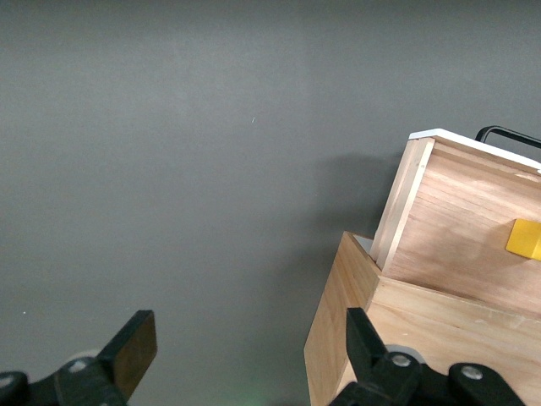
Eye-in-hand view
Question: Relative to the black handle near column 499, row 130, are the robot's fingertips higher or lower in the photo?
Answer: lower

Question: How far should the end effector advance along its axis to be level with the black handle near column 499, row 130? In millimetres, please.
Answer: 271

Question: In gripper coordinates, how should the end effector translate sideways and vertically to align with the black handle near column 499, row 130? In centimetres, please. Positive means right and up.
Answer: 30.4, 13.8

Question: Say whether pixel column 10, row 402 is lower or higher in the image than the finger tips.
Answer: lower

